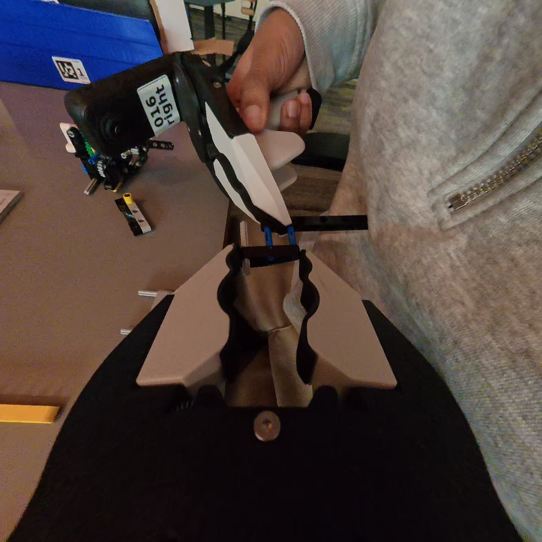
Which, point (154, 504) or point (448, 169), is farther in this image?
point (448, 169)

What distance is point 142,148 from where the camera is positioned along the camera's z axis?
0.805ft

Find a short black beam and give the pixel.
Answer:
(270, 254)

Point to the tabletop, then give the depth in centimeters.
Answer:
(73, 278), 18.3 centimeters

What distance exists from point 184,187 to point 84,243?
4.70 inches

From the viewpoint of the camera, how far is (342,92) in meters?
3.023

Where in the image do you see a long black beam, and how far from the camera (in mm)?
(331, 223), 155 mm

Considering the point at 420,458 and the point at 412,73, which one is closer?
the point at 420,458

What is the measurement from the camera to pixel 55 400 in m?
0.136

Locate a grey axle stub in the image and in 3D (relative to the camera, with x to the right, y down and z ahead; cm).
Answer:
(246,267), at (-1.6, -0.2, 14.1)

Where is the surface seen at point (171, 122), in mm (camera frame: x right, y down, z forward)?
(-92, -137, 210)

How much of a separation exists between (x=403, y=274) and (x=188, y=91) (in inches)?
7.61

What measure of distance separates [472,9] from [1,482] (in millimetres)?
328

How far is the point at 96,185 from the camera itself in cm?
25.3

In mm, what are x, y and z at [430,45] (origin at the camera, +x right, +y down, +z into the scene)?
(88, -124, 125)

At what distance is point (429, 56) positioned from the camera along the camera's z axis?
0.408ft

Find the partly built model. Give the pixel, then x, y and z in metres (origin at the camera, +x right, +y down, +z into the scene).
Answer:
(114, 164), at (-0.169, -0.115, 0.245)

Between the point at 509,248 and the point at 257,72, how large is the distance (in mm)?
186

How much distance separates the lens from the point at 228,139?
14.6 centimetres

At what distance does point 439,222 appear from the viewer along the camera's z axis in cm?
10.9

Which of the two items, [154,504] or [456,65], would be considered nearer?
[154,504]

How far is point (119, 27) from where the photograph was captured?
12.49 inches
